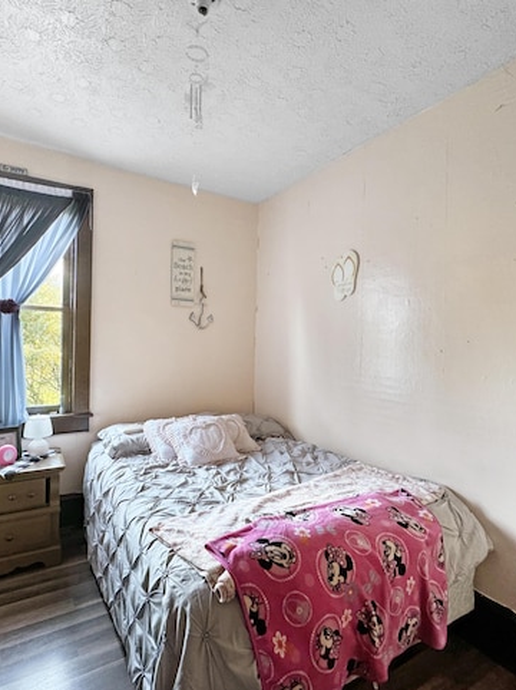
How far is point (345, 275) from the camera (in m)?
2.543
